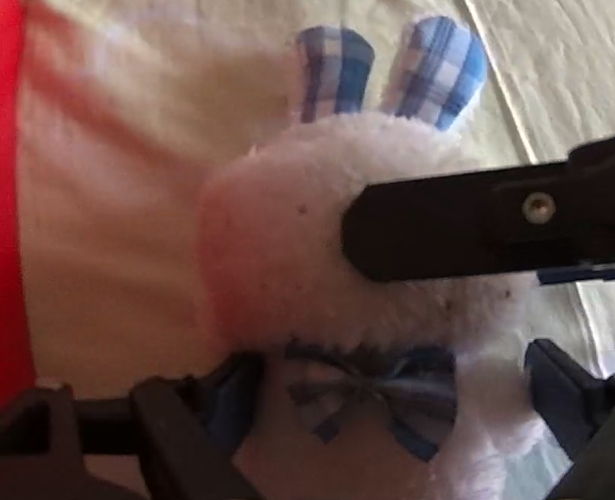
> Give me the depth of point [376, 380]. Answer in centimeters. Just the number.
11.6
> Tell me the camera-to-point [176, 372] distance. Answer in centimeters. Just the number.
16.7
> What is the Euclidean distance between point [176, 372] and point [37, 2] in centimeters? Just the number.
15.6
